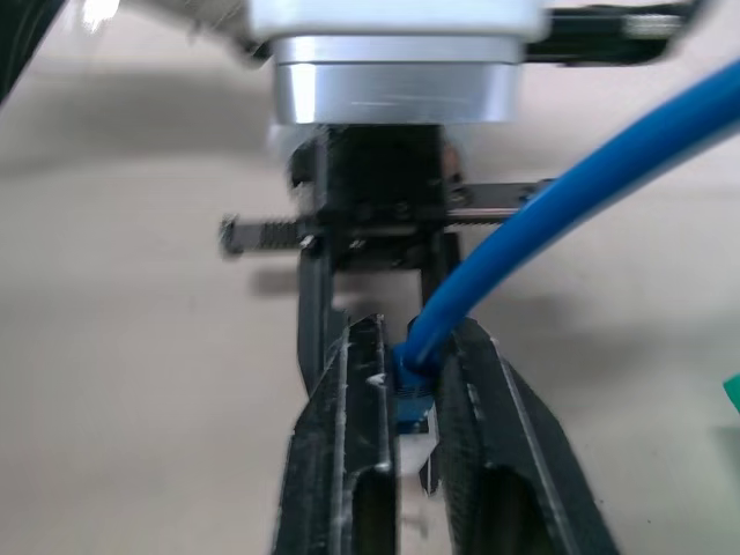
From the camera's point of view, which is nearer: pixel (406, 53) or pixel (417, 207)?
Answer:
Pixel (406, 53)
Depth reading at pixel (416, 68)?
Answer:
0.086 metres
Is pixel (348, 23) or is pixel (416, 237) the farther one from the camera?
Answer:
Pixel (416, 237)
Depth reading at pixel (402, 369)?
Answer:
0.081 metres
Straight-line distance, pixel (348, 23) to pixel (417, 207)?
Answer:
0.050 metres
